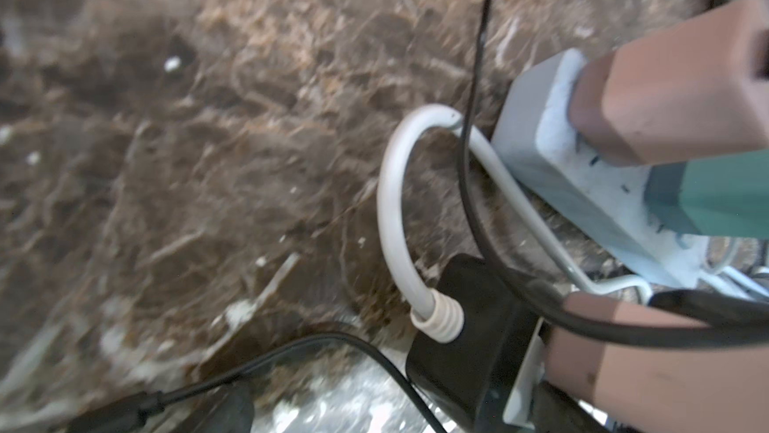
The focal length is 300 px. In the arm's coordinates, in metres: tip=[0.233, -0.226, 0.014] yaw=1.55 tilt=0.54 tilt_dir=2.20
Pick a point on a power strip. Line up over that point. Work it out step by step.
Power strip: pixel (594, 192)
Spot straight below the gripper: (361, 358)
Gap right in the image ≈ 0.100 m
Gap up in the image ≈ 0.059 m
Image right, in the arm's axes = (cos(yaw), sin(yaw)) = (cos(1.55), sin(1.55)) = (0.021, 1.000)
Image up, in the arm's axes = (-sin(yaw), cos(yaw)) = (-1.000, 0.021)
Move = gap right * image right + gap up * image up = 0.100 * (0.021, 1.000) + 0.059 * (-1.000, 0.021) = (-0.057, 0.101) m
Goal = tip + move = (0.233, -0.226) + (-0.057, 0.101) = (0.176, -0.125) m
Distance to move = sqrt((-0.057)^2 + 0.101^2) = 0.116 m
Lined up before the move (within 0.02 m)? 0.116 >= 0.02, so no
